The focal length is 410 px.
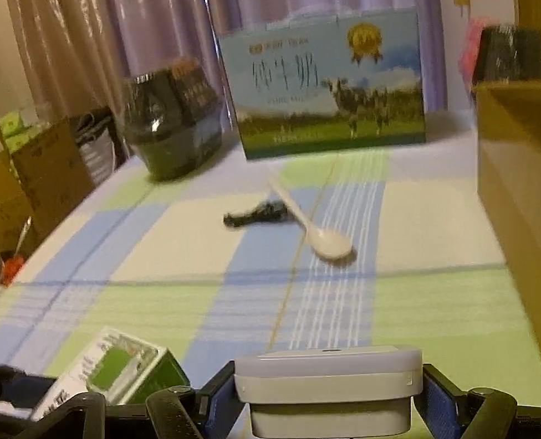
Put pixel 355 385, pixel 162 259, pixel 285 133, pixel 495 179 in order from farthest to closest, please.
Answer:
pixel 285 133 → pixel 162 259 → pixel 495 179 → pixel 355 385

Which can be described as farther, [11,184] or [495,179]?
[11,184]

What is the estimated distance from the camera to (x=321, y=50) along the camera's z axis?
0.53m

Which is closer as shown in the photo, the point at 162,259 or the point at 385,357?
the point at 385,357

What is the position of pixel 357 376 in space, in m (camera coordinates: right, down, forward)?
(0.024, 0.043, 0.106)

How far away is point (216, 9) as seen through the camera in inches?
53.90

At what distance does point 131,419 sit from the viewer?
0.08 metres

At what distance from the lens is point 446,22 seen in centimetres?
116.5

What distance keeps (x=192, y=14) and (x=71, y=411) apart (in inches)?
62.22

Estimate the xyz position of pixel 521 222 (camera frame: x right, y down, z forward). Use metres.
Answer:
(0.179, -0.002, 0.258)

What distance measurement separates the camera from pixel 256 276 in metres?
0.39

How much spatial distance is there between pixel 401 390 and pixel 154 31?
164.9 centimetres

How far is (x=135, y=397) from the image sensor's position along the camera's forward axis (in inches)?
6.99

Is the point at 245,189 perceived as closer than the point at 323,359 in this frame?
No

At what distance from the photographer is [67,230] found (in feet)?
1.95

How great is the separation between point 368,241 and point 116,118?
58.39 inches

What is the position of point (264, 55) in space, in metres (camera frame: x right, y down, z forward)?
(-0.014, -0.231, 0.548)

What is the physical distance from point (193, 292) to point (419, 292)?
0.21 metres

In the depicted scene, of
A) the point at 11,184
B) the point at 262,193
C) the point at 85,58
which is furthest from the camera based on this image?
the point at 85,58

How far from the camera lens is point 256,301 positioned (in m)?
0.35

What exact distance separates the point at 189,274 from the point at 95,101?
1546 mm

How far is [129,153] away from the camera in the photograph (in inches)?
65.86

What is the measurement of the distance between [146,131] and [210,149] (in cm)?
13.3
